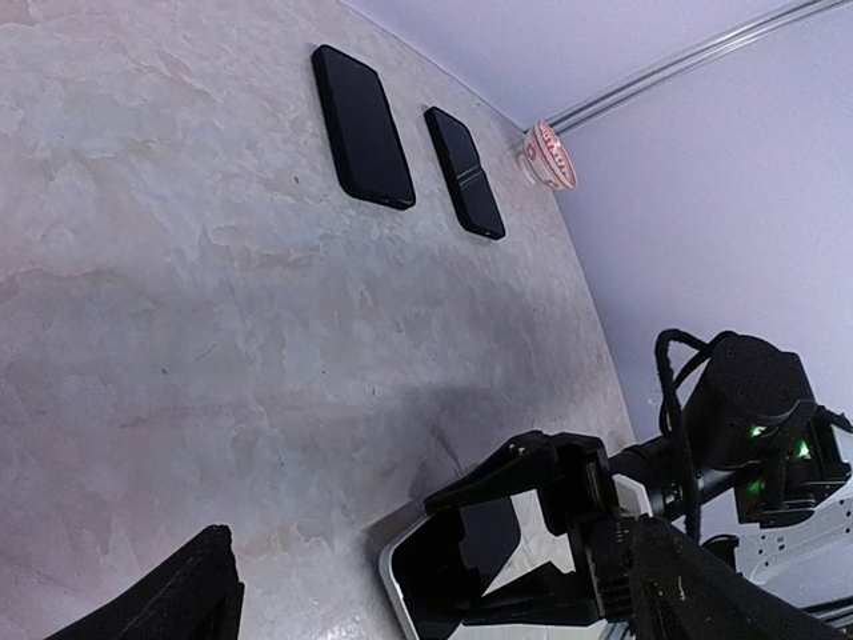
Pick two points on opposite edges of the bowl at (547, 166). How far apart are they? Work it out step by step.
True size ≈ 9.5 cm
Edge pixels: (528, 130), (558, 189)
Size in pixels = √((558 − 528)² + (189 − 130)²) = 66 px
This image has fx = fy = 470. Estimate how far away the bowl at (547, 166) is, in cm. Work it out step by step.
Depth = focal length × true size / size in pixels = 470 × 9.5 / 66 = 67.7 cm
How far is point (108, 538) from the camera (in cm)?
13.1
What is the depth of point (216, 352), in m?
0.20
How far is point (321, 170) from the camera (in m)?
0.30
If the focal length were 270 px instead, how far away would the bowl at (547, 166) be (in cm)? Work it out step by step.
Depth = focal length × true size / size in pixels = 270 × 9.5 / 66 = 38.9 cm
